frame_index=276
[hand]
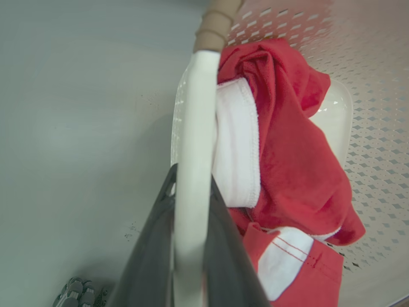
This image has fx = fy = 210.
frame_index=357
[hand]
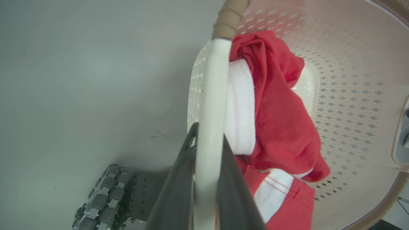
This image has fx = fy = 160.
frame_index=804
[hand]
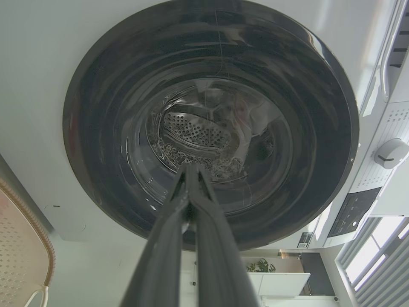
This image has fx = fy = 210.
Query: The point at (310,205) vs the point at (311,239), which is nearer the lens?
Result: point at (310,205)
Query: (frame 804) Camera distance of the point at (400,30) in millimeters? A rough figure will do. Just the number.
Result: 276
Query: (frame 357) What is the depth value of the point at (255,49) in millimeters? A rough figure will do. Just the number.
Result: 137
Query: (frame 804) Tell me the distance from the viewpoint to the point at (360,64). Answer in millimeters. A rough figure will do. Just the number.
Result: 300
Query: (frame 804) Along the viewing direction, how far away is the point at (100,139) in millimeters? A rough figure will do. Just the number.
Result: 346
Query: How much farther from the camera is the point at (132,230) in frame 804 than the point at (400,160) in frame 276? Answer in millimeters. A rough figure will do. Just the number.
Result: 215
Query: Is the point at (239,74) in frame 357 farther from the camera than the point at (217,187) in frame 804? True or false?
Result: false
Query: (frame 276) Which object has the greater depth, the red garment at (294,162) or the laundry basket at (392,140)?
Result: laundry basket
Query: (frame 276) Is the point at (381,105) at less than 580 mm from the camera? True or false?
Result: true
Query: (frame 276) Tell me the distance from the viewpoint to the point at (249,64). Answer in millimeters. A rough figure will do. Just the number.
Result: 140
